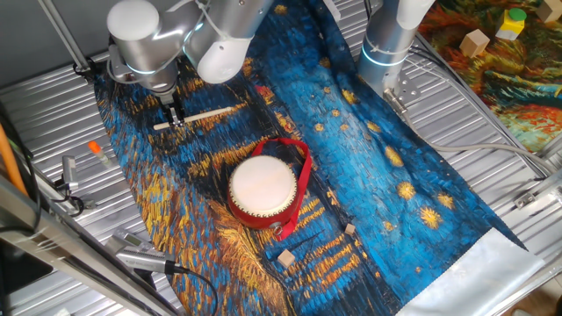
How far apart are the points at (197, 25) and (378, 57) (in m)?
0.51
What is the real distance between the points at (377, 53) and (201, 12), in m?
0.49
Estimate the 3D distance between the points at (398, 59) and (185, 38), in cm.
56.9
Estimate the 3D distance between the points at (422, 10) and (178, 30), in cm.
55.4
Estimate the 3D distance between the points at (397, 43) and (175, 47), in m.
0.55
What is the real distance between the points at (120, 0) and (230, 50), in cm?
21.2
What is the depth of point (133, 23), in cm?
72.2
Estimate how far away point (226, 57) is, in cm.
76.5
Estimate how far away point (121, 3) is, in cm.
72.5
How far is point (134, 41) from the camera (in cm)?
75.9
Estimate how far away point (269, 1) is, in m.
0.70
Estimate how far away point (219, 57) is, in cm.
76.0
